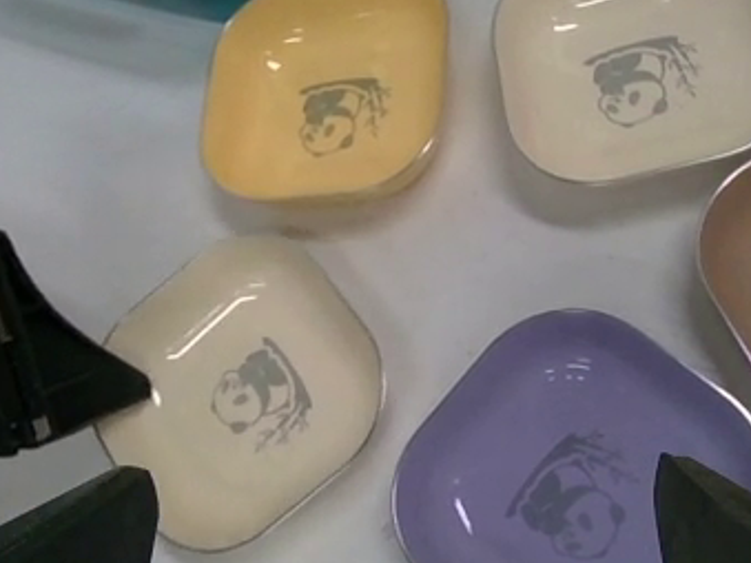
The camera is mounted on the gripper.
Which side, left or right, should the arm veer to avoid clipping the purple plate at pixel [526, 517]?
Options: left | right
Answer:
left
If this photo were cut into a left photo and a right photo, which one, right or left, would the purple plate at pixel [526, 517] mostly be missing from?
Options: left | right
Answer:
left
